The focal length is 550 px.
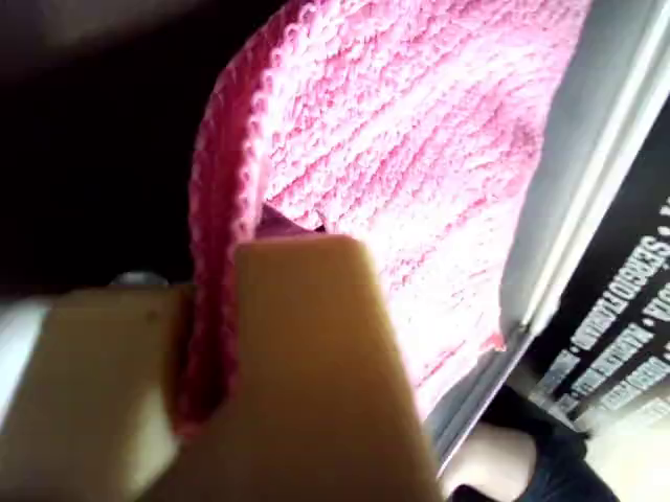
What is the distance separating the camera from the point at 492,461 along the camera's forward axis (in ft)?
2.672

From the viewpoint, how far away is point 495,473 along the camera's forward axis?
2.675ft

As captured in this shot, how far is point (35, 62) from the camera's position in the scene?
10.6 cm

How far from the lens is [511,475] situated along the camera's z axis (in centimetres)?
82.0

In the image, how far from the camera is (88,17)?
0.108 meters

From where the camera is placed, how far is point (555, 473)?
2.772 feet

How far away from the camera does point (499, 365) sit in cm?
64.0
